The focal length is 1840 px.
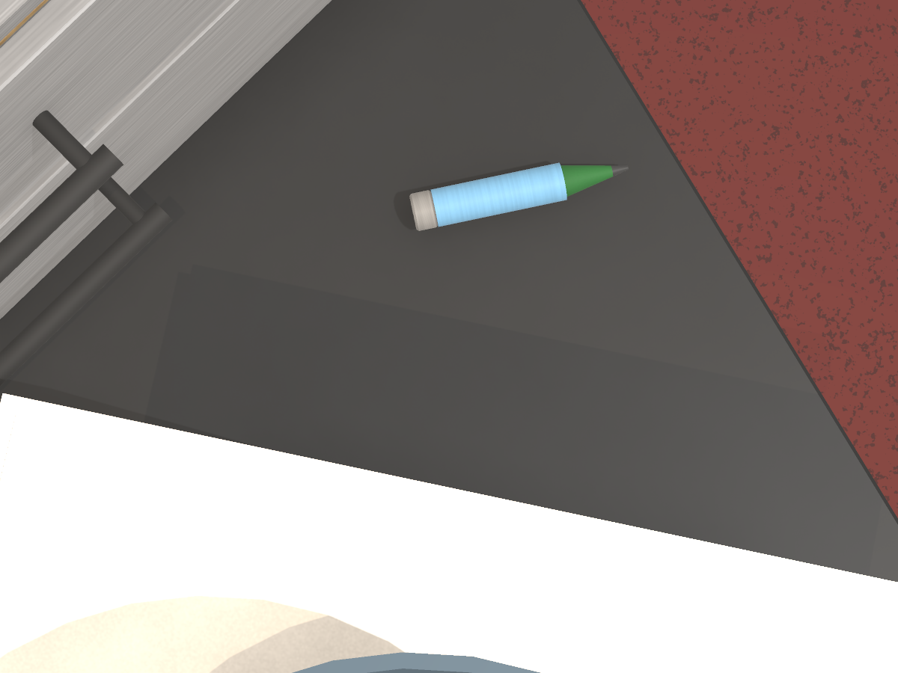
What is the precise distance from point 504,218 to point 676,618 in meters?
0.502

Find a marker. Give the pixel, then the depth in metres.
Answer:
(505, 193), 0.860 metres

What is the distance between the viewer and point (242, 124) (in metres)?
0.883

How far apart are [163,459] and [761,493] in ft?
1.682

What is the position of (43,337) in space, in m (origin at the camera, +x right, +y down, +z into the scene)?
(-0.178, 0.000, 0.804)

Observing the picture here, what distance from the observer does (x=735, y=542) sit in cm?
85.8

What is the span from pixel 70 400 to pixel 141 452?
0.487 m

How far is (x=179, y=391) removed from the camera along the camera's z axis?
2.849ft

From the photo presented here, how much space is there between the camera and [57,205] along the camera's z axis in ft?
2.263

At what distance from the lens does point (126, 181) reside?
847mm

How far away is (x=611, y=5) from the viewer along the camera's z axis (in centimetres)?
156.5

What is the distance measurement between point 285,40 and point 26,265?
0.162m

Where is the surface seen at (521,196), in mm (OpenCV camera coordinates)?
(34, -66, 861)

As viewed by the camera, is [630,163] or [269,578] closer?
[269,578]

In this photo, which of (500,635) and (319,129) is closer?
(500,635)

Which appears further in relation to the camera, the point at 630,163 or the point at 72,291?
the point at 630,163

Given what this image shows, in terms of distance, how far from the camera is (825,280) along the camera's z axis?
1536 mm

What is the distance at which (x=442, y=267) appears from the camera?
2.868 feet
